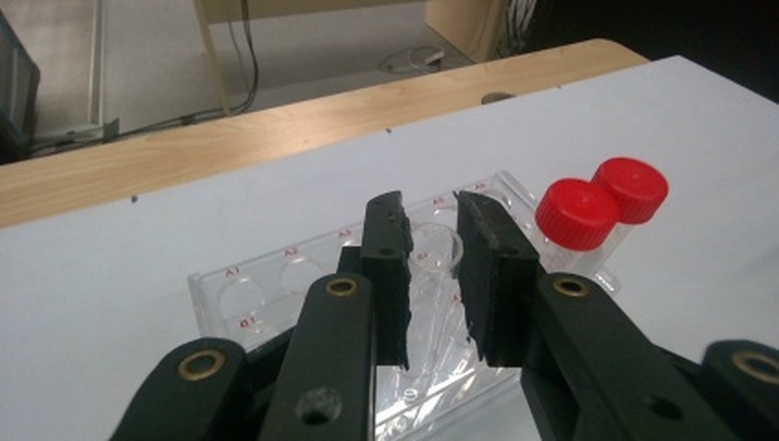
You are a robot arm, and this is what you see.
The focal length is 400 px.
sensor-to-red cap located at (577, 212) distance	4.4 inches
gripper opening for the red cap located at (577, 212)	0.8 inches
